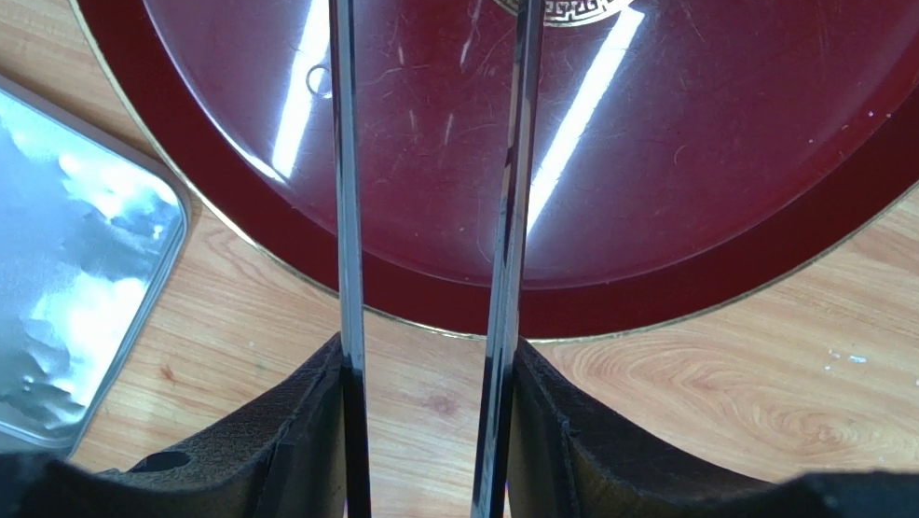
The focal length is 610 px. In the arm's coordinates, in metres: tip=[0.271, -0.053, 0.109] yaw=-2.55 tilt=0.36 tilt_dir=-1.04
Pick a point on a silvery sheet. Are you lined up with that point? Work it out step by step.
Silvery sheet: pixel (7, 222)
Spot straight below the gripper: (426, 195)
Gap right in the picture ~ -0.169 m
Gap up in the picture ~ -0.013 m
Picture right, in the arm's axes = (cos(yaw), sin(yaw)) = (cos(-2.55), sin(-2.55)) = (-0.830, -0.558)
Picture up, in the arm's axes = (-sin(yaw), cos(yaw)) = (0.558, -0.830)
Move = gap right * picture right + gap up * picture up = -0.169 * (-0.830, -0.558) + (-0.013) * (0.558, -0.830) = (0.133, 0.105) m
Target = tip + move = (0.271, -0.053) + (0.133, 0.105) = (0.404, 0.052) m
Length of the move = sqrt(0.133**2 + 0.105**2) = 0.169 m
Lined up (within 0.02 m)? 0.169 >= 0.02, so no
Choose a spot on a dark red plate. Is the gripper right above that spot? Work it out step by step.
Dark red plate: pixel (765, 91)
Spot straight below the gripper: (426, 195)
Gap right in the picture ~ 0.121 m
Gap up in the picture ~ 0.042 m
Picture right, in the arm's axes = (cos(yaw), sin(yaw)) = (cos(-2.55), sin(-2.55)) = (-0.830, -0.558)
Picture up, in the arm's axes = (-sin(yaw), cos(yaw)) = (0.558, -0.830)
Move = gap right * picture right + gap up * picture up = 0.121 * (-0.830, -0.558) + 0.042 * (0.558, -0.830) = (-0.077, -0.102) m
Target = tip + move = (0.271, -0.053) + (-0.077, -0.102) = (0.194, -0.155) m
Length of the move = sqrt((-0.077)**2 + (-0.102)**2) = 0.128 m
Lined up (within 0.02 m)? 0.128 >= 0.02, so no
